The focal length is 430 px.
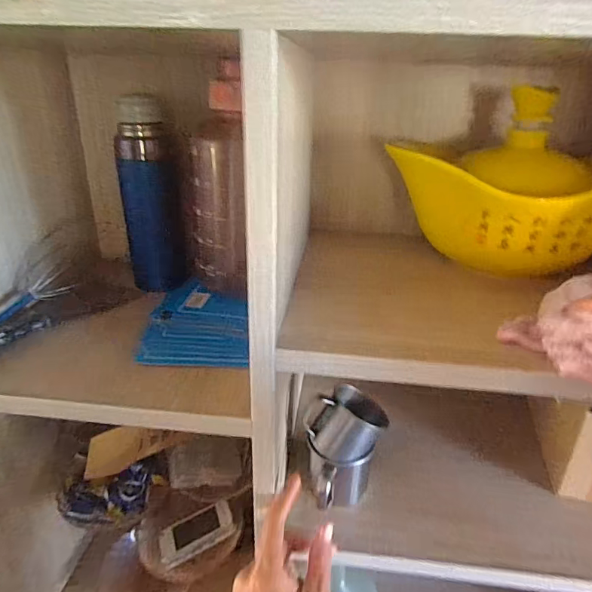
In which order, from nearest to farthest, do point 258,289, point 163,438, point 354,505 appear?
point 258,289 → point 354,505 → point 163,438

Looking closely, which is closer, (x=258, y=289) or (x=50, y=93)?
(x=258, y=289)

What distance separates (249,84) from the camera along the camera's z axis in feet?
0.790

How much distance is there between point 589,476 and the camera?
1.470ft

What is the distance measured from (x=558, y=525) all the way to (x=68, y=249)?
0.673m

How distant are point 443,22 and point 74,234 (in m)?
0.531

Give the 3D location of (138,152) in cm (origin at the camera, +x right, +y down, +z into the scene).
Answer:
(-18.5, -17.1, 50.6)

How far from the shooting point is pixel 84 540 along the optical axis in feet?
2.250

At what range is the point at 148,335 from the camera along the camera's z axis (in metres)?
0.451

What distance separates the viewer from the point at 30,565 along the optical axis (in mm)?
601

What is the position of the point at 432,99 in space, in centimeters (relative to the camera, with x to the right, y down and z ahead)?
(17.1, -24.6, 51.5)

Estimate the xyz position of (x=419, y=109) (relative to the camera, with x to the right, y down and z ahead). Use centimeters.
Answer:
(15.7, -23.6, 52.3)

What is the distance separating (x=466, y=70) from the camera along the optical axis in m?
0.494

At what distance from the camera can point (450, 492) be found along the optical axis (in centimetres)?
48.9

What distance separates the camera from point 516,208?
0.384m

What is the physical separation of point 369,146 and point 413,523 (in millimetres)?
449

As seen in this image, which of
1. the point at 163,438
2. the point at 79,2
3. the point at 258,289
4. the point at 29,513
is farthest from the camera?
the point at 29,513

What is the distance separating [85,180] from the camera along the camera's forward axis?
60.9cm

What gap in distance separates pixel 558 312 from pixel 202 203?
356mm

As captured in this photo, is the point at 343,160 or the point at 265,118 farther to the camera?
the point at 343,160

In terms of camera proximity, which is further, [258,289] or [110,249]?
[110,249]

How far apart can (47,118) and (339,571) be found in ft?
2.254

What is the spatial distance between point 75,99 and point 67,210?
0.492 feet
